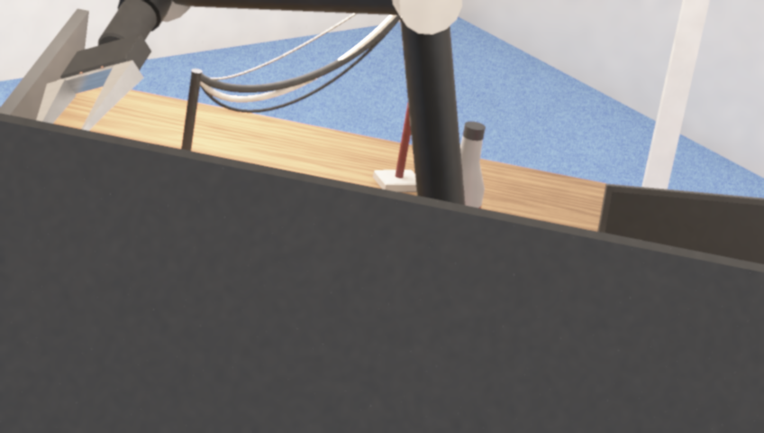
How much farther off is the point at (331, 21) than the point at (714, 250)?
279 centimeters.
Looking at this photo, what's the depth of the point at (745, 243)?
341 centimeters.
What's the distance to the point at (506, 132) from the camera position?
578 centimeters.
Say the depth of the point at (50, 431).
270 centimeters.
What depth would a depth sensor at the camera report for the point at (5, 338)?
266 centimeters.
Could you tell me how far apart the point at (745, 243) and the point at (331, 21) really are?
291 centimeters.
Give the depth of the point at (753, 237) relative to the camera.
341 centimeters.
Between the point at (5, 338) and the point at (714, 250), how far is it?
116 centimeters.
